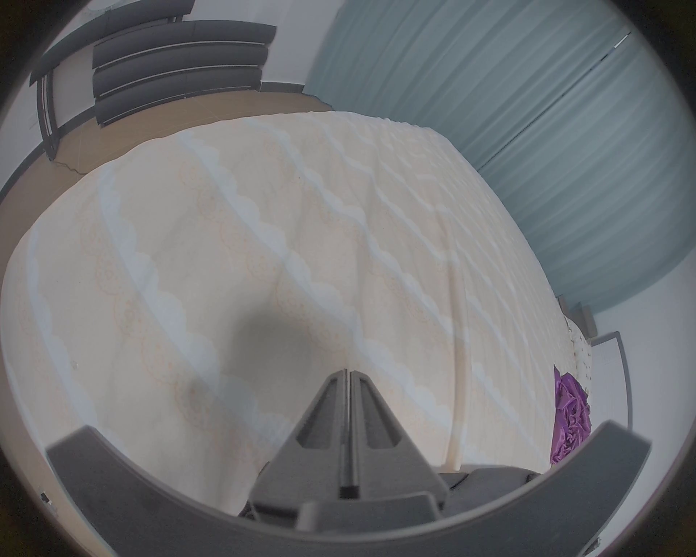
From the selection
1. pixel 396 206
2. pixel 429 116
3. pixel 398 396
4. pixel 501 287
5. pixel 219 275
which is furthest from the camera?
pixel 429 116

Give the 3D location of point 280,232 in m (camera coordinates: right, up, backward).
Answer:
(-0.048, 0.033, -0.127)

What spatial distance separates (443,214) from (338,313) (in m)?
0.24

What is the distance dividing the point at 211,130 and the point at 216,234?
12.6cm

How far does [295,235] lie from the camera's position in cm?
13.3

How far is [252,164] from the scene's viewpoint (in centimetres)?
13.3

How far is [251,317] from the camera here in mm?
97

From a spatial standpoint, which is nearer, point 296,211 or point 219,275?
point 219,275

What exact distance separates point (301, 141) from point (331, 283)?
16.6 cm

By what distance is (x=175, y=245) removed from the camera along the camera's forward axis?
86 mm

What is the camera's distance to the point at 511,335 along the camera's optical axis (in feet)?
0.78

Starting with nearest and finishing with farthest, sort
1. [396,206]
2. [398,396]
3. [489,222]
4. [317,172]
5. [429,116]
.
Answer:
[398,396] → [317,172] → [396,206] → [489,222] → [429,116]

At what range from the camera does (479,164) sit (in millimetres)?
1032

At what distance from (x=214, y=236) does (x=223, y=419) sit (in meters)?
0.10

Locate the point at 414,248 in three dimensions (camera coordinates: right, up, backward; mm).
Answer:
(74, 33, -199)

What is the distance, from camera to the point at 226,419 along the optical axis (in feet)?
0.23

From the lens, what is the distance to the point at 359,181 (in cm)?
19.8

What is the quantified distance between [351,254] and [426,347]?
0.329 ft

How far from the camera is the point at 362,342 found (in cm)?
12.3

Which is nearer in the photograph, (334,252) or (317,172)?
(334,252)

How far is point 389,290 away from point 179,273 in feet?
0.48

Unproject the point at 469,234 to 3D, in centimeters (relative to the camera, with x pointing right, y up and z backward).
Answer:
(21.9, 7.8, -29.8)

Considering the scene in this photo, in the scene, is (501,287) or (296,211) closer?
(296,211)
